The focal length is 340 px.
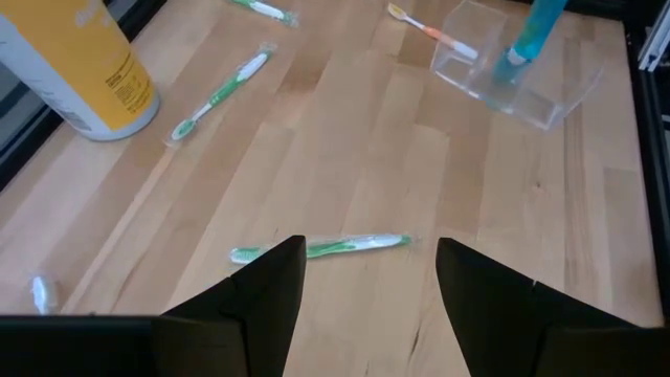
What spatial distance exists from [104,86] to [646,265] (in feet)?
1.986

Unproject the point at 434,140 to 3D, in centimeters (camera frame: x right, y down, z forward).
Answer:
(12.1, -6.4, 42.5)

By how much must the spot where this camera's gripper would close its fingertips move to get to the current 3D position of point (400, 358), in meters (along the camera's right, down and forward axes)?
(0.047, 0.134, 0.200)

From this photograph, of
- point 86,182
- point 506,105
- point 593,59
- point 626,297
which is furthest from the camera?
point 593,59

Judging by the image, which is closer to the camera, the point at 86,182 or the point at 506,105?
the point at 86,182

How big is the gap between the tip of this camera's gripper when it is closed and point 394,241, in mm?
253

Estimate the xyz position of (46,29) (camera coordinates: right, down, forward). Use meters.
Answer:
(-0.250, -0.139, 0.288)

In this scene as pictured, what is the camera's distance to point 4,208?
0.368 meters

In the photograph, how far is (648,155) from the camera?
0.418m

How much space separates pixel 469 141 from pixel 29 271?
1.655 ft

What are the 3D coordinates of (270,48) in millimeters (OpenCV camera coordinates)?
(-99, -210, 495)

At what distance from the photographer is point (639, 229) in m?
0.375

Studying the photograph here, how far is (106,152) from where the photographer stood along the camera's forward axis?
40.5 centimetres

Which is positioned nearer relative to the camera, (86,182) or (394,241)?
(394,241)

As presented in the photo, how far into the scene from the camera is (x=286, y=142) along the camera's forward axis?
0.418 meters

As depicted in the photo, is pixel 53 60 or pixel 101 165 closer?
pixel 53 60

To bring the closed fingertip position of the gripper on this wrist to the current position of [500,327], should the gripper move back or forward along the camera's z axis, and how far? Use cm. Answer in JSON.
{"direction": "back", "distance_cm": 3.9}

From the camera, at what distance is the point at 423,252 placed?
1.171ft

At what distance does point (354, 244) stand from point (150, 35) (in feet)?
1.451

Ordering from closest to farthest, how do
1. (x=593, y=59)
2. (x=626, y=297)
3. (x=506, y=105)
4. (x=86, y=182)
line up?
1. (x=626, y=297)
2. (x=86, y=182)
3. (x=506, y=105)
4. (x=593, y=59)

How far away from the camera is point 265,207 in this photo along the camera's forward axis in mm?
376

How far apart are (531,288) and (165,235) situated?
36.6 cm

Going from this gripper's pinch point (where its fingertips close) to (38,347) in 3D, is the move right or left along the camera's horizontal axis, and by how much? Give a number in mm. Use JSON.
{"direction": "left", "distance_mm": 42}

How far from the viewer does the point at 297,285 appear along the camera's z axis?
0.094m

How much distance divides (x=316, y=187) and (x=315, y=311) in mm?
136

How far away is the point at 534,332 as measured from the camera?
0.060 m

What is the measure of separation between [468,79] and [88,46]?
1.479 feet
